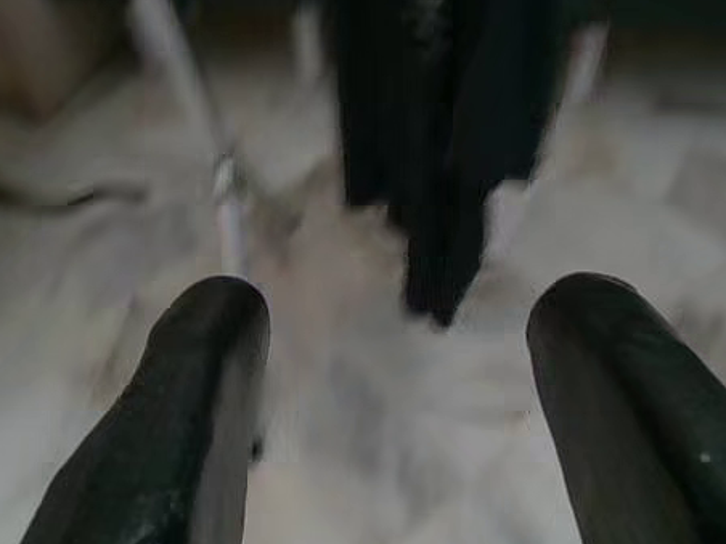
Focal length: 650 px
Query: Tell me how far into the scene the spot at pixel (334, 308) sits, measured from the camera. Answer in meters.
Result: 0.967 m.
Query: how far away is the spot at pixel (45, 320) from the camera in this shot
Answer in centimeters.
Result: 97.1 cm.
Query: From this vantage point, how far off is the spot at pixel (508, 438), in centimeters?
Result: 82.4 cm.
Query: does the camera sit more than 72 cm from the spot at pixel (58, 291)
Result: Yep.
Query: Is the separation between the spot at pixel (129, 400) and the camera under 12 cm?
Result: Yep.
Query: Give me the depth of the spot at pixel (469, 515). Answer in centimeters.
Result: 76.1 cm.
